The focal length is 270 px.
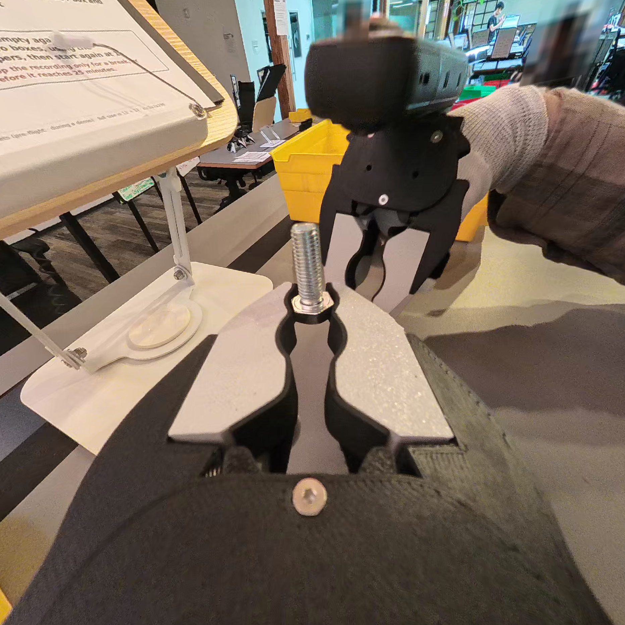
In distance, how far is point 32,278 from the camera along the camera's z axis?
149.8cm

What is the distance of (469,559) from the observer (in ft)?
0.14

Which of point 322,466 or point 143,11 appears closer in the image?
point 322,466

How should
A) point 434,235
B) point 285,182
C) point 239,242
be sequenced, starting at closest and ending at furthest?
point 434,235
point 285,182
point 239,242

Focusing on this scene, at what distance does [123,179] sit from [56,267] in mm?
3619

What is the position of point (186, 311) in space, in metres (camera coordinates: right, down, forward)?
(-0.138, -0.002, 0.296)

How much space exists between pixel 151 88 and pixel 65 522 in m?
0.28

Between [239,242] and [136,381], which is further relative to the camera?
[239,242]

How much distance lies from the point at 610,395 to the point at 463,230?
21.6 centimetres

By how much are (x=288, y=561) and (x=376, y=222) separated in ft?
0.67

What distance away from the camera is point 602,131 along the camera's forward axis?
0.17 metres

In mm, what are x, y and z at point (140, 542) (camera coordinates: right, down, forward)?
(-28, 37, 44)

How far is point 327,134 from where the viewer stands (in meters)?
0.49

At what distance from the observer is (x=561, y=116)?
173mm

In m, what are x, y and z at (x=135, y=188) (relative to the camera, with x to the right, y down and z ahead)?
(-0.787, -0.556, 1.190)

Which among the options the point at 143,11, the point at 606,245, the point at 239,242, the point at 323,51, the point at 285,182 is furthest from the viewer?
the point at 239,242

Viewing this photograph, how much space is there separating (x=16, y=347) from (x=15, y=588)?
24.6 cm

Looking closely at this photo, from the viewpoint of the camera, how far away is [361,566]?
42 mm

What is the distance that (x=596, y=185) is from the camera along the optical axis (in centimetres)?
18.1

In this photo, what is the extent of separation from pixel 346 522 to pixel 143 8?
0.39 m

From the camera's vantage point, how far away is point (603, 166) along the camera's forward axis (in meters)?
0.17

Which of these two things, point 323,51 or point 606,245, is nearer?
point 323,51

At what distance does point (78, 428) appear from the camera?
8.64 inches
